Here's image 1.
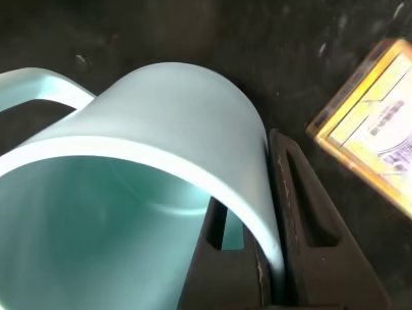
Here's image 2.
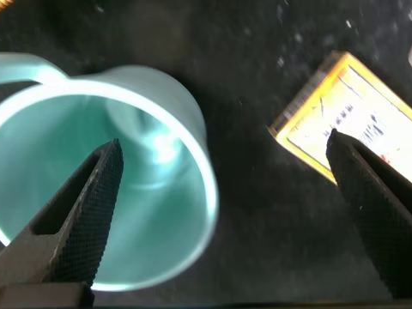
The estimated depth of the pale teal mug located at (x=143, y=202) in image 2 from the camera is 6 inches.
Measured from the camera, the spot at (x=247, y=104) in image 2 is 7 inches away.
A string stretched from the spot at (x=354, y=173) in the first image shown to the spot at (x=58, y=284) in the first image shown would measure 6 inches.
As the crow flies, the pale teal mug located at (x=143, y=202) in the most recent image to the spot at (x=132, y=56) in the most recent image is 3 inches.
